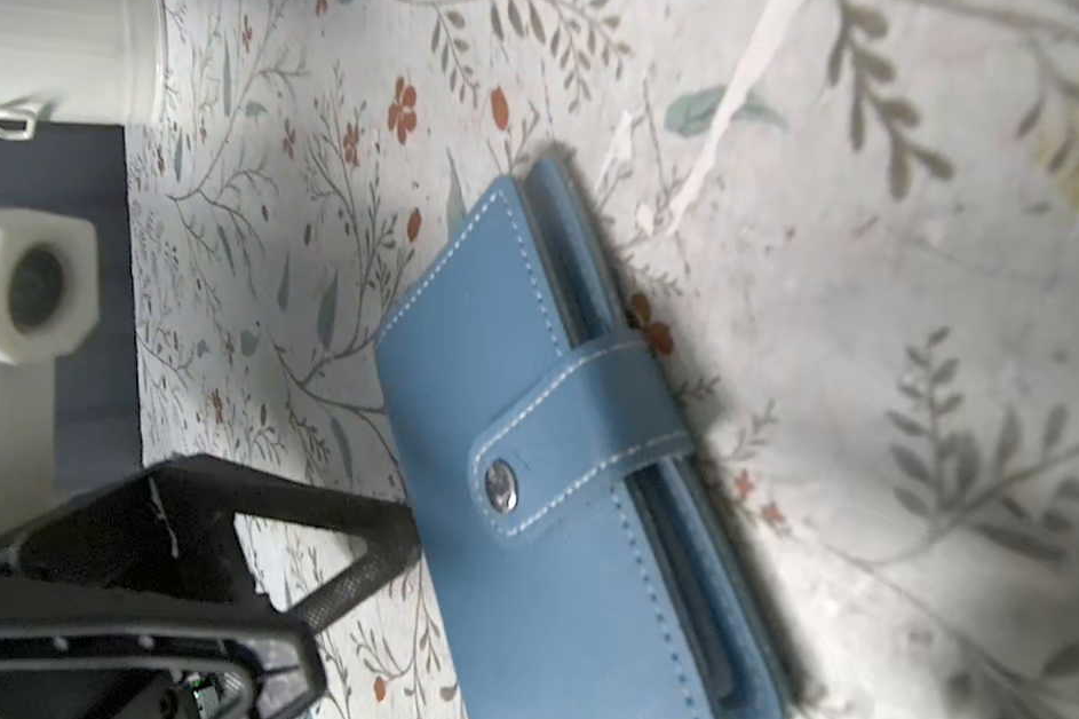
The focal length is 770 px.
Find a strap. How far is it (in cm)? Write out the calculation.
Position in the image: (597, 420)
Opposite edges: (539, 384), (598, 496)
Apparent size = sqrt((598 - 539)^2 + (496 - 384)^2) = 127 px
Physical size ≈ 2.1 cm
Distance = focal length * physical size / apparent size = 770 * 2.1 / 127 = 12.7 cm
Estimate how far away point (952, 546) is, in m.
0.096
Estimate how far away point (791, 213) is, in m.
0.112
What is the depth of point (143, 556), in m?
0.205
